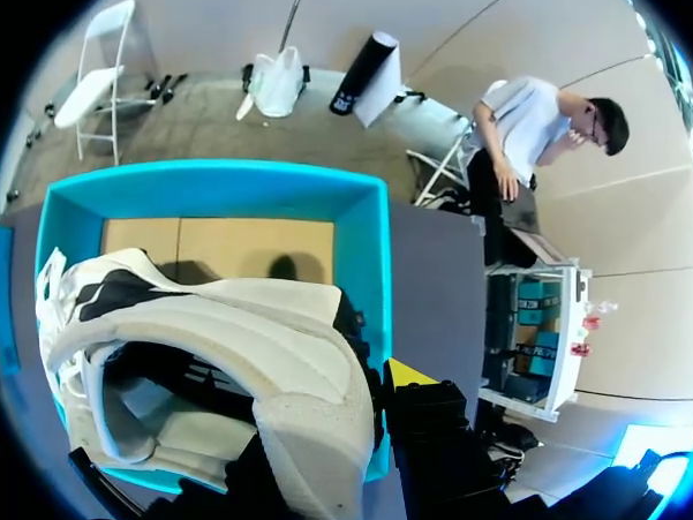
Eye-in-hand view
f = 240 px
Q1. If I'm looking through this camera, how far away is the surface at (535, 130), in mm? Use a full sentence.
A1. The surface at (535, 130) is at a depth of 688 millimeters.

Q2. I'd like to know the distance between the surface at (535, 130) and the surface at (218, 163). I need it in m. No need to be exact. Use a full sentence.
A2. The surface at (535, 130) and the surface at (218, 163) are 1.14 meters apart.

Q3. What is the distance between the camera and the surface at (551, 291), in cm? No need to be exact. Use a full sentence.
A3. The z-distance from the camera to the surface at (551, 291) is 98 centimeters.

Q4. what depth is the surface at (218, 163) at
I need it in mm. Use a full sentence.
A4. Looking through the camera, the surface at (218, 163) is about 159 millimeters away.

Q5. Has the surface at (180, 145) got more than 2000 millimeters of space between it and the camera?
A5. No

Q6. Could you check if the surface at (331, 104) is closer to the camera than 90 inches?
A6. Yes

